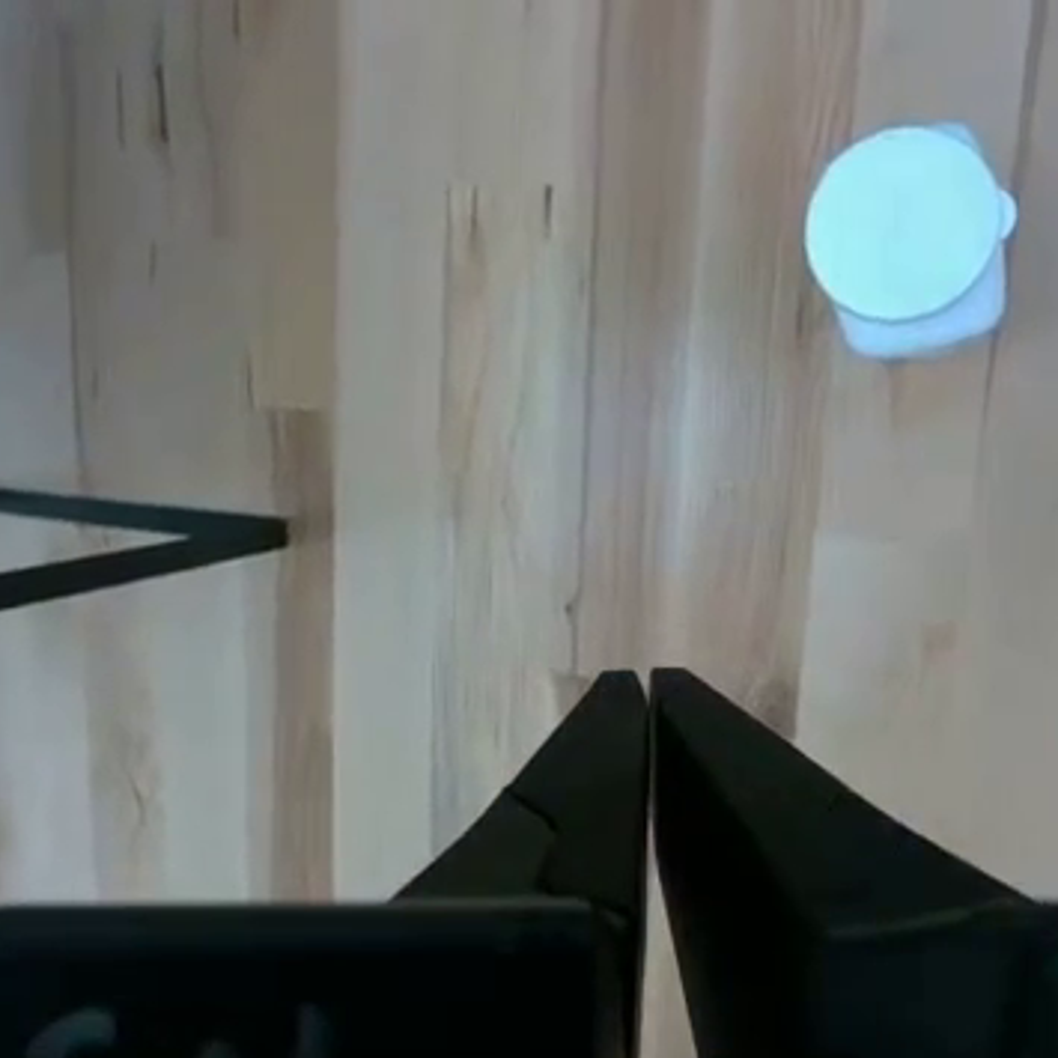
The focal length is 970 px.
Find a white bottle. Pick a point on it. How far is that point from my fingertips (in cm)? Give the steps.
Where the fingertips would meet: at (641, 716), depth ≈ 11.0 cm
White bottle: at (910, 210), depth ≈ 19.5 cm
Ahead = object depth - fingertip depth = 19.5 - 11.0 = 8.5 cm
Right of the fingertips ≈ 6.3 cm
Down from the fingertips ≈ -8.8 cm
Total distance = √(ahead² + right² + down²) = √(8.5² + 6.3² + (-8.8)²) = 13.8 cm
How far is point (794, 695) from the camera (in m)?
0.306
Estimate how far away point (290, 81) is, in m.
0.341
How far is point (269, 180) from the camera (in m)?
0.351
